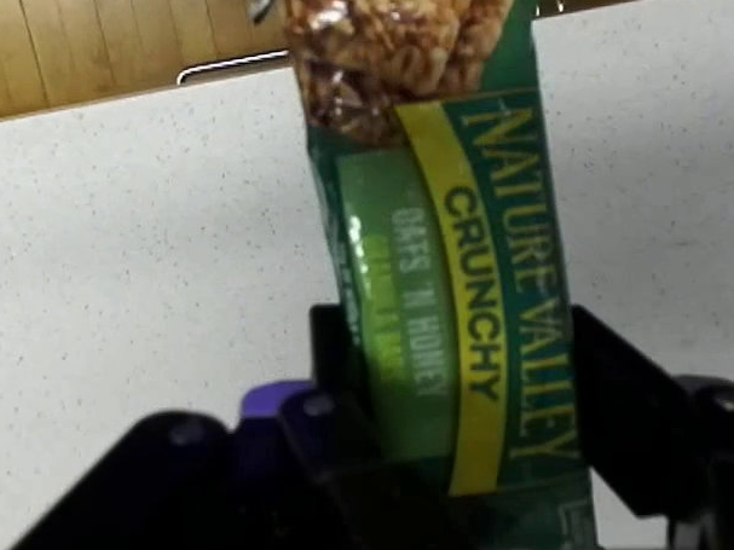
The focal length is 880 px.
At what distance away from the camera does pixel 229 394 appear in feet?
2.06

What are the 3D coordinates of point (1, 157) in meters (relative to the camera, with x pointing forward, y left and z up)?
(0.568, 0.243, 0.078)

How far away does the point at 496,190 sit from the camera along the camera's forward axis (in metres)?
0.14

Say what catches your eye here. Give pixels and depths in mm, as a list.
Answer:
- counter (139,200): 580 mm
- green packet (460,297): 145 mm

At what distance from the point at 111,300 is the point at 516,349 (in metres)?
0.50

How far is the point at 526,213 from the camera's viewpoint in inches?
5.71

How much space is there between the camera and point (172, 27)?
4.428ft

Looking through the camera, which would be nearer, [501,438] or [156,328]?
[501,438]

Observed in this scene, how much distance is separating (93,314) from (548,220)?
0.51 meters

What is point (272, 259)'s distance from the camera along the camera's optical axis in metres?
0.60

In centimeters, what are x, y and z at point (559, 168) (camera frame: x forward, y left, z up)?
(58.2, -12.3, 6.9)

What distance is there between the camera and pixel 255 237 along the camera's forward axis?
590 mm

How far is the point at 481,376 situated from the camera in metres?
0.15

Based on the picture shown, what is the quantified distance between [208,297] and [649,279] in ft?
0.98

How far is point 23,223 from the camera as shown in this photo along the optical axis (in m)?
0.58

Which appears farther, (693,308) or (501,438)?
(693,308)

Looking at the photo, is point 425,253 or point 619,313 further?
point 619,313

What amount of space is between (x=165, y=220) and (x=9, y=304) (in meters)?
0.13
